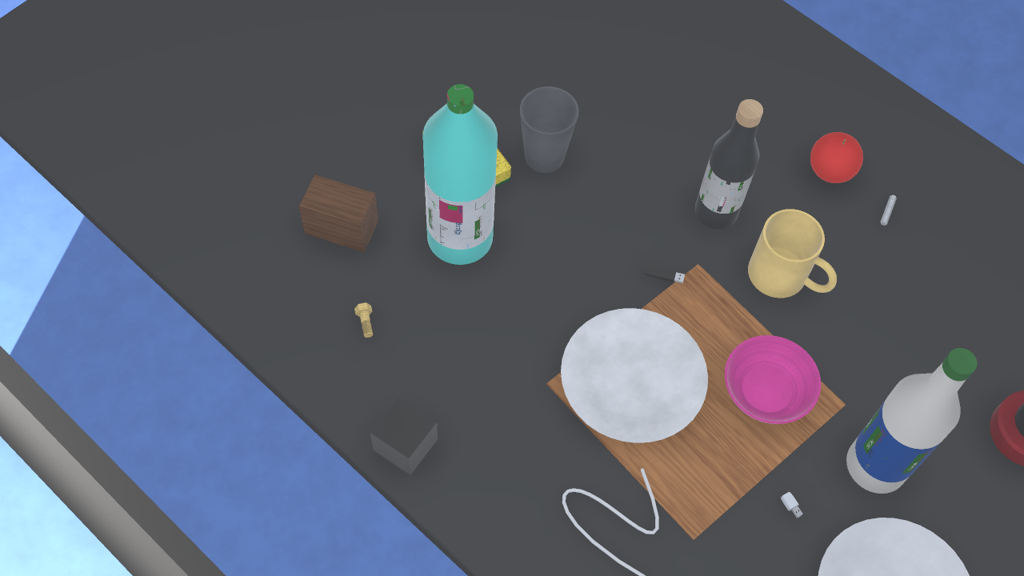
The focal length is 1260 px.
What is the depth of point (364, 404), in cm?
157.4
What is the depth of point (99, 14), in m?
1.850
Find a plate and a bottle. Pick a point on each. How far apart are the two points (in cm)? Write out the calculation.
Plate: at (634, 375), depth ≈ 159.9 cm
Bottle: at (730, 170), depth ≈ 159.1 cm
Gap in the image plane ≈ 28.6 cm
Depth gap = 159.9 − 159.1 = 0.8 cm
Total distance = √(gap in the image plane² + depth gap²) = √(28.6² + 0.8²) = 28.6 cm
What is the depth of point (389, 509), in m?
2.399
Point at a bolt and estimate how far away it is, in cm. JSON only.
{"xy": [365, 318], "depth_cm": 161.4}
